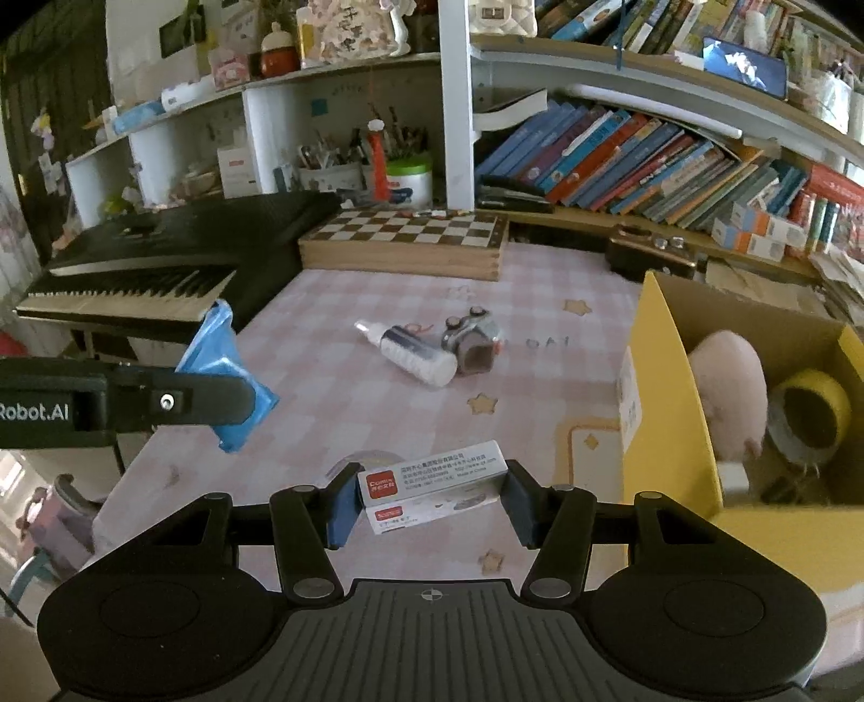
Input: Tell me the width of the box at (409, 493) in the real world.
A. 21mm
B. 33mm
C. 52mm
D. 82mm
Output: A.
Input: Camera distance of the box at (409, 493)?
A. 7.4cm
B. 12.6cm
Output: B.
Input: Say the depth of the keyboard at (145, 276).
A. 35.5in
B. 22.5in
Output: B.
